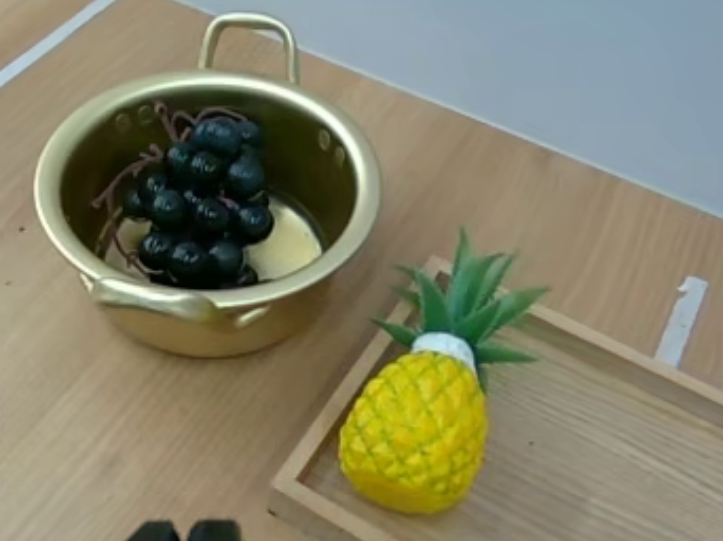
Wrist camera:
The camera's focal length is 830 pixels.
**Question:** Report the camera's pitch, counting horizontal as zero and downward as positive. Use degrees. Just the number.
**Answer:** 49

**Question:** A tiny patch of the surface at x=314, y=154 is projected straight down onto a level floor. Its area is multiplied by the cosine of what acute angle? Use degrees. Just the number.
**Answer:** 76

